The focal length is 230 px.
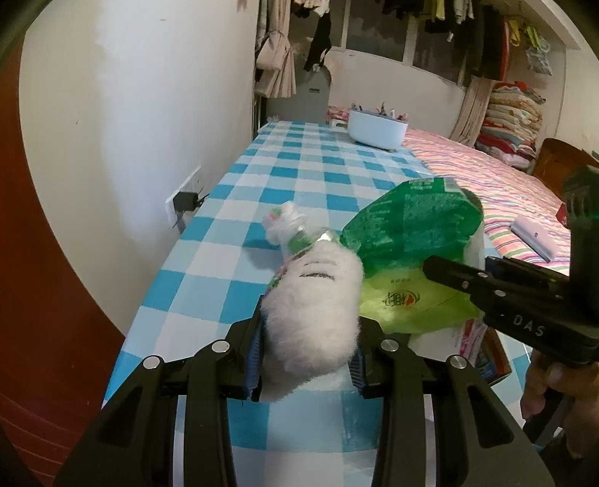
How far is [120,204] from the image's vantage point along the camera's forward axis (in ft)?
1.203

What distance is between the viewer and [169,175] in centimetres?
55.3

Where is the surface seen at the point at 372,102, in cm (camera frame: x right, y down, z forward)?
(81.3, -158.9, 221.1)

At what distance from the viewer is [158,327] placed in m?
0.186

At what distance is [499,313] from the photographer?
0.084 metres

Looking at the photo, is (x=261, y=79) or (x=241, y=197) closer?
(x=241, y=197)

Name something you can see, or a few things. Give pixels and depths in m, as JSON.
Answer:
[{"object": "white tub", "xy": [378, 128], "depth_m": 0.655}, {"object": "striped bedcover", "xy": [492, 186], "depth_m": 0.639}, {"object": "white fluffy wad", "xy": [313, 300], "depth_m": 0.083}, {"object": "crumpled green-and-white wrapper", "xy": [290, 228], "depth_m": 0.237}, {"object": "blue checked tablecloth", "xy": [302, 174], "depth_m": 0.476}]

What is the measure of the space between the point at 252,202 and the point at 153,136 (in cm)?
34.0

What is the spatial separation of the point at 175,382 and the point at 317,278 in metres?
0.066

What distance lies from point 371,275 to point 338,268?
81 mm

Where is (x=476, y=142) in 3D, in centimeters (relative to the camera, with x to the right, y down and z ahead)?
(216.1, -124.0, 205.7)

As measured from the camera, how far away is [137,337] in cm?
17.3

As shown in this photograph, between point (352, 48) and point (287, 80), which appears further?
point (352, 48)

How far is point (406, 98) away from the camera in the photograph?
2135mm

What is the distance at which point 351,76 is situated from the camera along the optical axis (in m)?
2.034

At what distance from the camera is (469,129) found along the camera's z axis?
202.2 cm

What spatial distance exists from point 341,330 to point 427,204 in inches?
4.59

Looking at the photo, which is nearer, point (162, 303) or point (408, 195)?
point (408, 195)
